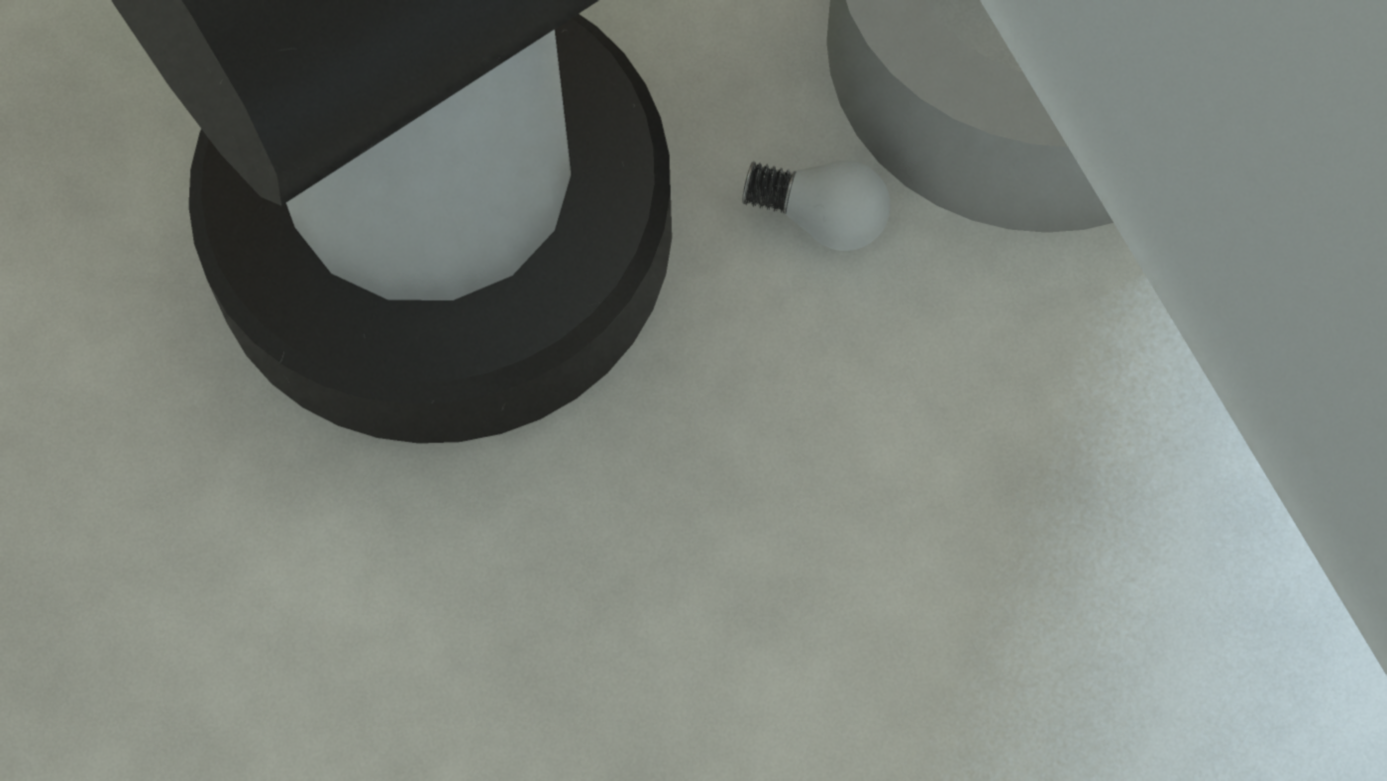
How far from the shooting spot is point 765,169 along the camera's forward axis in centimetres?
63.0

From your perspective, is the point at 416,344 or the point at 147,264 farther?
the point at 147,264

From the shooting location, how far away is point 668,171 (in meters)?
0.611

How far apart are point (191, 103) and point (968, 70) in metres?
0.199

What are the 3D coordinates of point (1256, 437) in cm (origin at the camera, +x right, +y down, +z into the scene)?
(3.5, 0.3, 14.9)

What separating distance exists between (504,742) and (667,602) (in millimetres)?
53

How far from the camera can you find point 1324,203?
127 millimetres

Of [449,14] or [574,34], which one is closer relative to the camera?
[449,14]

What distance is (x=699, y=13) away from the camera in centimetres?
66.5

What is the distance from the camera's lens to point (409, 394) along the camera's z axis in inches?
23.14

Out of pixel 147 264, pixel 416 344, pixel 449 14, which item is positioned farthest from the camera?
pixel 147 264

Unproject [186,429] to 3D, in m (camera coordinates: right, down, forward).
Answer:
(-0.129, 0.010, 0.620)

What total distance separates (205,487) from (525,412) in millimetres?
84

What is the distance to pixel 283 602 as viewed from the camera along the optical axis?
603 mm

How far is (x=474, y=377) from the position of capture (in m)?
0.587

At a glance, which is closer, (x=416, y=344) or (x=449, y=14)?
(x=449, y=14)

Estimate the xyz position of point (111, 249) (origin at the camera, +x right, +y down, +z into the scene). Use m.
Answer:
(-0.153, -0.037, 0.639)

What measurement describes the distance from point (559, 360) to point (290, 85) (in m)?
0.157

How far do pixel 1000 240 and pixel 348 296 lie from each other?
0.172 m

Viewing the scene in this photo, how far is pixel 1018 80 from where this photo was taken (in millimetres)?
602

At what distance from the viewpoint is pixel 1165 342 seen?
62.7 centimetres

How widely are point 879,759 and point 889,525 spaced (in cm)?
6.0

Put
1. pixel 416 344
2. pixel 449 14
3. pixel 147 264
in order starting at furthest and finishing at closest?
pixel 147 264 > pixel 416 344 > pixel 449 14
